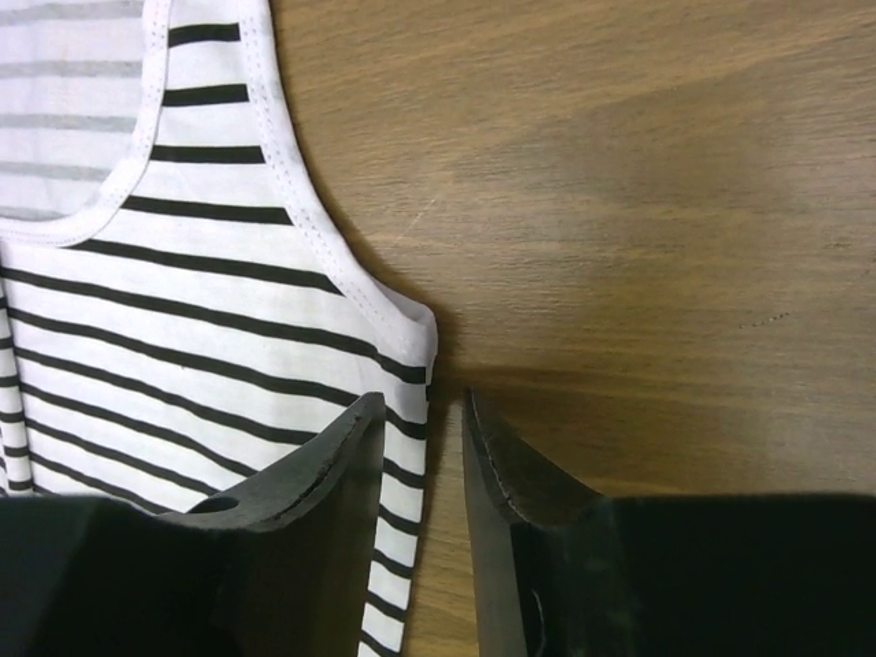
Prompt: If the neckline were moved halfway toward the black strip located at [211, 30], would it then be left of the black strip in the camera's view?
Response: Yes.

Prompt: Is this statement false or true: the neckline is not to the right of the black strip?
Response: True.

